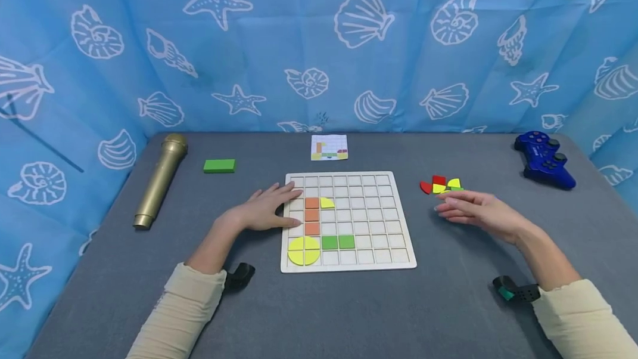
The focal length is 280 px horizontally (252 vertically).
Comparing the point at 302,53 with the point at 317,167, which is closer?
the point at 302,53

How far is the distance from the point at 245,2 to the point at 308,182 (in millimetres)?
356

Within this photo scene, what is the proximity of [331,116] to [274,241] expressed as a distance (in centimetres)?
33.4

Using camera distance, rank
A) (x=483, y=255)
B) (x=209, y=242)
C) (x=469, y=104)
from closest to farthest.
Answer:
(x=209, y=242)
(x=483, y=255)
(x=469, y=104)

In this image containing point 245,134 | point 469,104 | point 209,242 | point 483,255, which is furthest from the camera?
point 245,134

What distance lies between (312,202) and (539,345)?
41.3cm

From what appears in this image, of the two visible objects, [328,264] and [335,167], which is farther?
[335,167]

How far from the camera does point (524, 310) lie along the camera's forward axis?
16.14 inches

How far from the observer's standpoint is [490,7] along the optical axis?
43.1cm

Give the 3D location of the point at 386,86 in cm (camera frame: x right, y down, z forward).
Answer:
(13.7, -21.1, 56.8)

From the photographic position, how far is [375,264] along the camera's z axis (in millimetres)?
464

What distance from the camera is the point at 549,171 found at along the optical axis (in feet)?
1.768

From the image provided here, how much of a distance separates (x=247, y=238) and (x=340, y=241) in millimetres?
163

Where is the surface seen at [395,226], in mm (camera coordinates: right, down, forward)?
(138, 94, 509)

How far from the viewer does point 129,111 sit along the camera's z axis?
60.6cm

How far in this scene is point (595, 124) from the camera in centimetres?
71.2

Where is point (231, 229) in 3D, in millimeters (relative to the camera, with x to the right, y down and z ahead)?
(-128, 80, 419)

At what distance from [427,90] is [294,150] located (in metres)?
0.318

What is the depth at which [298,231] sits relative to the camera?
19.98 inches

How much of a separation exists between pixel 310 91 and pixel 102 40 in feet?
1.232

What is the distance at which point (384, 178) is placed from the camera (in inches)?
22.90

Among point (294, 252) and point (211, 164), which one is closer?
point (294, 252)

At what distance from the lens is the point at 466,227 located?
0.498 metres
